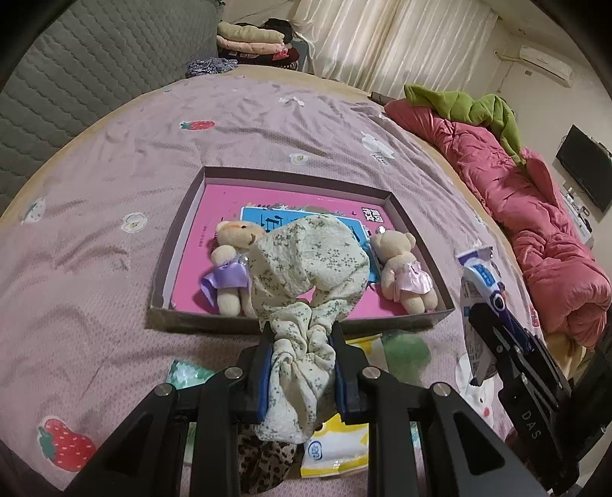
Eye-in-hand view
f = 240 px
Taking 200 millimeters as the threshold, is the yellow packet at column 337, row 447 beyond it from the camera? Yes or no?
no

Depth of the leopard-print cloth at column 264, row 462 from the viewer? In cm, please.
10.8

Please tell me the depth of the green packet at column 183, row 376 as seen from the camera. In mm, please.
140

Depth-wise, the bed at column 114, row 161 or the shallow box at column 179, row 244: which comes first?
shallow box

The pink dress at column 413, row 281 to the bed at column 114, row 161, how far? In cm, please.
49.1

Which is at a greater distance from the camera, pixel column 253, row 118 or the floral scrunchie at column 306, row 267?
pixel column 253, row 118

